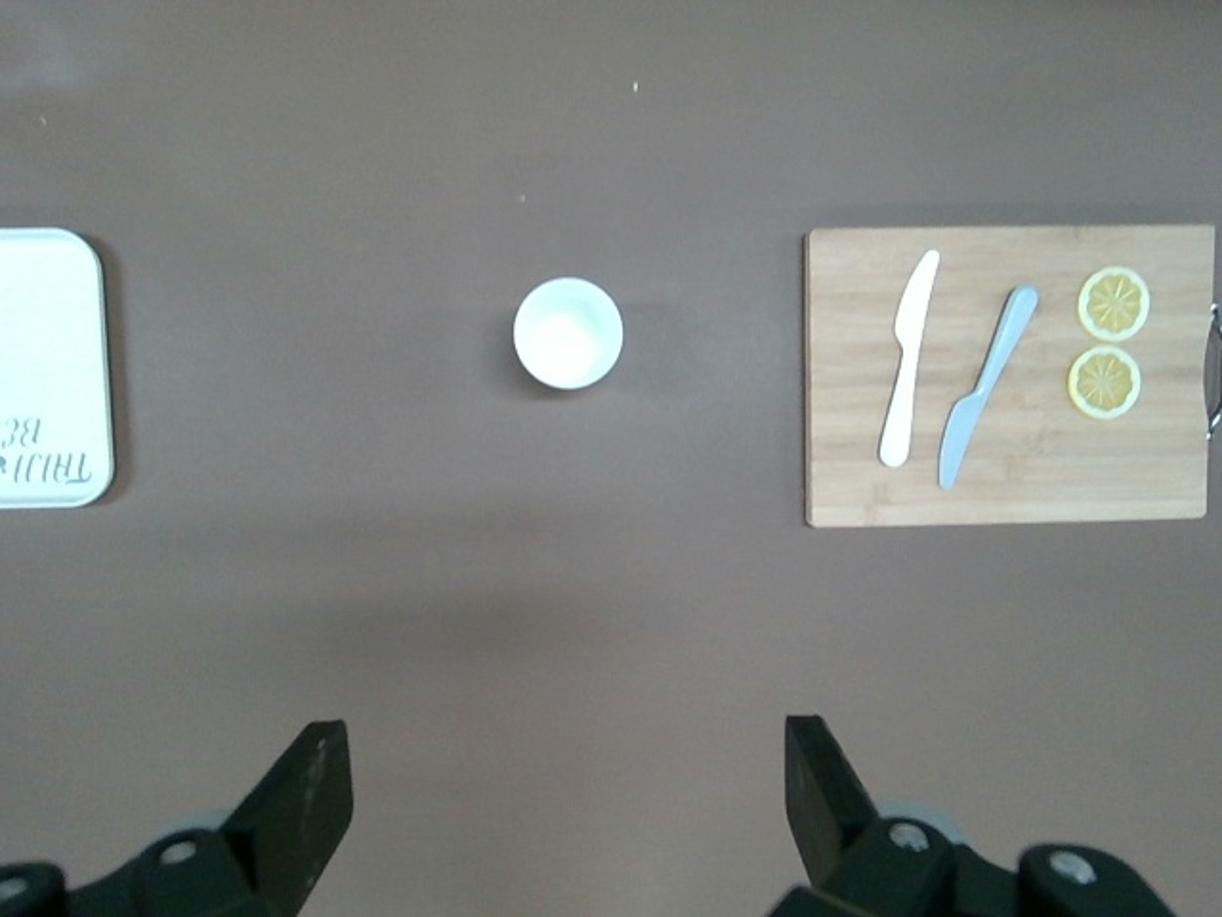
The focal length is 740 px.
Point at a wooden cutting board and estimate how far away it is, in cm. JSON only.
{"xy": [1041, 463], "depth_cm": 59.5}
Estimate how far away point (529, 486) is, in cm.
60.7
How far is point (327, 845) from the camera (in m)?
0.134
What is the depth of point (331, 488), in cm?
60.4
